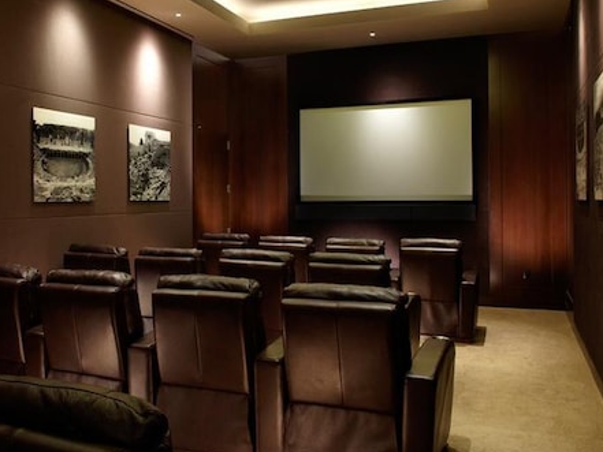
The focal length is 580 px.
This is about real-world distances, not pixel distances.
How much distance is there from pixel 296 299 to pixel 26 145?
352cm

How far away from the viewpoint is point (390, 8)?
6.90 meters

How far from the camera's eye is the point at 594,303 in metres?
4.68

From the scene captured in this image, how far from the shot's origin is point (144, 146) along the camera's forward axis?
21.5 feet

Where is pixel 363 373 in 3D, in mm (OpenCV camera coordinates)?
(249, 602, 2428)

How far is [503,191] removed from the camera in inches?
302

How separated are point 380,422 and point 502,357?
9.63ft

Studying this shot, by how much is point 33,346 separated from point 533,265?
6.30 meters

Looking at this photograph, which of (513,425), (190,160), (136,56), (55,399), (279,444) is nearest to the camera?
(55,399)

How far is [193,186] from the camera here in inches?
306

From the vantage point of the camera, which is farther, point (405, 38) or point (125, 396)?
point (405, 38)

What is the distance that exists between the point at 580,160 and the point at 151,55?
185 inches

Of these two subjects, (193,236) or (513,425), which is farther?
(193,236)

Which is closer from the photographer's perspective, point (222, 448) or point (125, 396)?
point (125, 396)

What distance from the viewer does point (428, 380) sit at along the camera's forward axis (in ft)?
7.74

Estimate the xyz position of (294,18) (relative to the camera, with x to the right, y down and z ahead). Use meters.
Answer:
(-0.09, -2.64, 7.32)

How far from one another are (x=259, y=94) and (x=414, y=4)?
2821 millimetres

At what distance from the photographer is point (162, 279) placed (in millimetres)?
2859

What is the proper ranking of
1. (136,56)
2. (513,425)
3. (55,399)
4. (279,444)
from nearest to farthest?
(55,399), (279,444), (513,425), (136,56)

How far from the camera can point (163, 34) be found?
6.96m

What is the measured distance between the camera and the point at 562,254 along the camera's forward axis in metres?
7.47

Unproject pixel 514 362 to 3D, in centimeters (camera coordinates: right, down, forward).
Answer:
(172, 110, 488)

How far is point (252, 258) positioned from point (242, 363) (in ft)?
5.16
